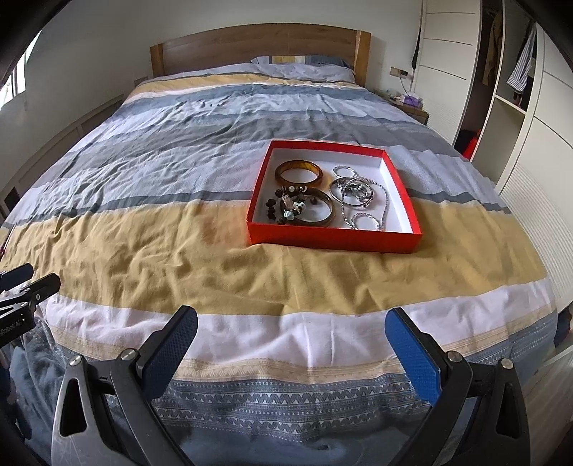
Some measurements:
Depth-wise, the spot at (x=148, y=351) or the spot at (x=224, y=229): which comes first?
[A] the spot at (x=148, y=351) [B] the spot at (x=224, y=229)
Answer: [A] the spot at (x=148, y=351)
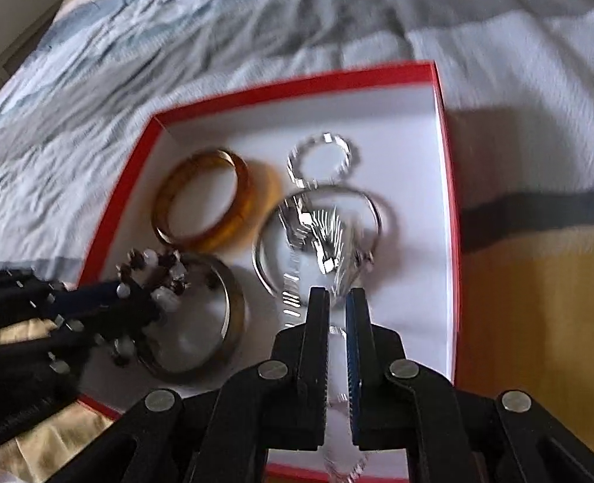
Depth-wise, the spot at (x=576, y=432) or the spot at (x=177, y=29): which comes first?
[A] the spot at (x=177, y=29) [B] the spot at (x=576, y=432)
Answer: [B] the spot at (x=576, y=432)
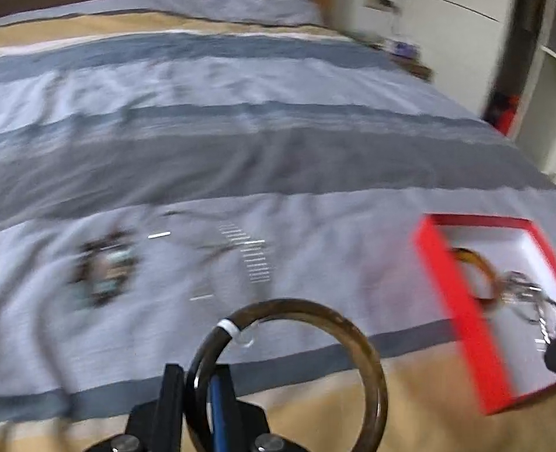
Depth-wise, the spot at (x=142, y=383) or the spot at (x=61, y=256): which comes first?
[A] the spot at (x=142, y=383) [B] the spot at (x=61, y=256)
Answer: [A] the spot at (x=142, y=383)
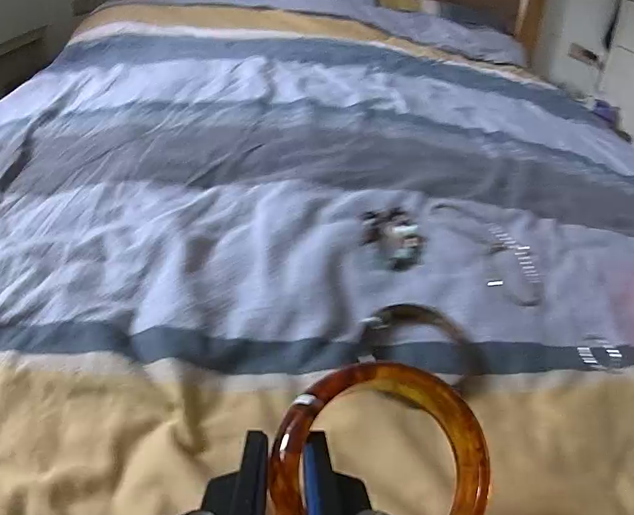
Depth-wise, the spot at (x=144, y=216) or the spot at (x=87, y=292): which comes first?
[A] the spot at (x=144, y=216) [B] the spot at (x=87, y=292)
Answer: [B] the spot at (x=87, y=292)
